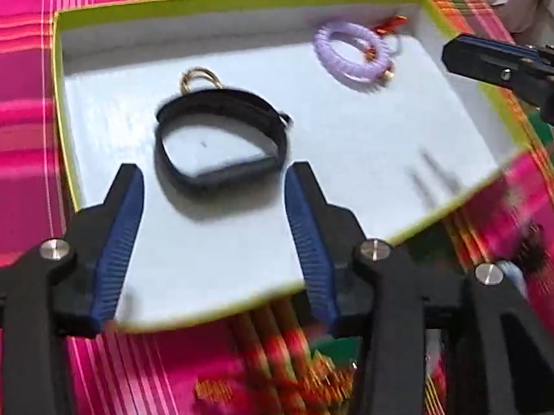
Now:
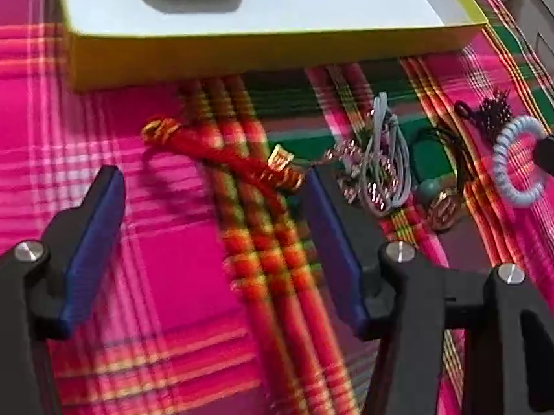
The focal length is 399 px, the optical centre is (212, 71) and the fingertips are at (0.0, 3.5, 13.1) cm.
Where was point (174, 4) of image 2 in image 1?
[208, 207]
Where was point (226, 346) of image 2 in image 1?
out of view
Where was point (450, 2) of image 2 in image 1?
[495, 124]
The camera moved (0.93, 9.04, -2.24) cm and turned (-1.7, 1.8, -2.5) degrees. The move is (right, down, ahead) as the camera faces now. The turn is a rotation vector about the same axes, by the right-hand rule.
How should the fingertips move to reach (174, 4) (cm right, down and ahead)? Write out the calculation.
Same point in image 1: (208, 207)
Lens distortion: small
Corrected for the turn = (208, 207) rotated by (1.7, -1.8, 2.5) degrees = (190, 193)
Parallax in y = 193 - 4 = 189 px
Pixels from centre = 193 - 71 = 122 px
Depth = (focal length * move down - pixels from centre * move ahead) / parallax = (399 * 9.04 - 122 * (-2.24)) / 189 = (3606.96 - (-273.28)) / 189 = 3880.24 / 189 = 20.5 cm
Right of the camera = (x - centre x) * depth / focal length = (174 - 212) * 20.5 / 399 = -2.0 cm
Down from the camera = (y - centre y) * depth / focal length = (4 - 71) * 20.5 / 399 = -3.4 cm
From the fingertips = (right, down, depth) - fingertips = (-2.0, -3.4, 20.5) - (0.0, 3.5, 13.1) = (-2.0, -6.9, 7.4) cm
Is that point where the fingertips would close? no
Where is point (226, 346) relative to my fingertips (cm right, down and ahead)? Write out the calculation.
Same point in image 1: out of view, so can't triangulate
Depth by eye ≈ 11.3 cm
Right of the camera ≈ 0.5 cm
Down from the camera ≈ 9.4 cm
From the fingertips = (right, down, depth) - fingertips = (0.5, 9.4, 11.3) - (0.0, 3.5, 13.1) = (0.5, 5.9, -1.8) cm
Is that point where the fingertips would close? no
